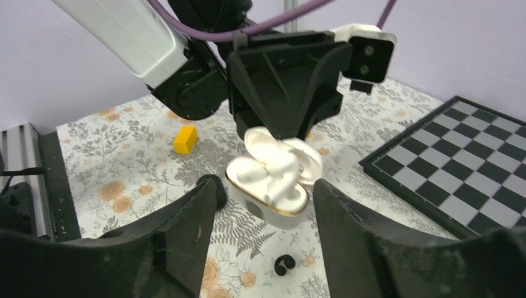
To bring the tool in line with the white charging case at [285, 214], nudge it right.
